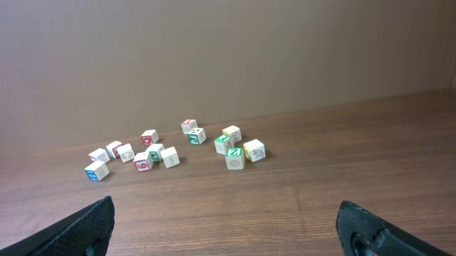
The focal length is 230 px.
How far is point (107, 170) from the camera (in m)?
0.508
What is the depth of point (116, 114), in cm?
64.5
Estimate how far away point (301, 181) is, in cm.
37.0
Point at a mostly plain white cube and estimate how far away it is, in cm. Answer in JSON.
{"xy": [169, 156], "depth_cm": 47.7}
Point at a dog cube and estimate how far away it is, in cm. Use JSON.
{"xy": [97, 171], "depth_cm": 48.3}
